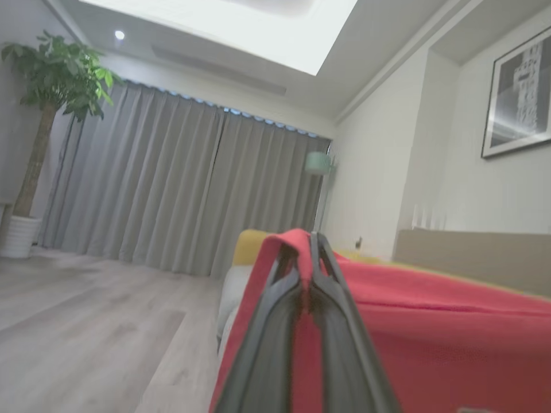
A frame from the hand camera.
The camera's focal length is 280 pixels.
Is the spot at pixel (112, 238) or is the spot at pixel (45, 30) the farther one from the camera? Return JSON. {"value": "spot at pixel (112, 238)"}
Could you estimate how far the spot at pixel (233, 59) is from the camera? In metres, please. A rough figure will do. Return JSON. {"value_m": 3.1}
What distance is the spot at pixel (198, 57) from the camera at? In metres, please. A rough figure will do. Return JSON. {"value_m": 3.2}
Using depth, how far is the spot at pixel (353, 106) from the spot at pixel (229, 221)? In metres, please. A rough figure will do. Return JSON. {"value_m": 2.0}
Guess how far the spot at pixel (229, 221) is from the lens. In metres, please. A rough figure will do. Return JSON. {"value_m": 3.5}
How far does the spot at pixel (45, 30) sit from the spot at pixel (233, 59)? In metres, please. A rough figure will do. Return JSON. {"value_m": 1.7}
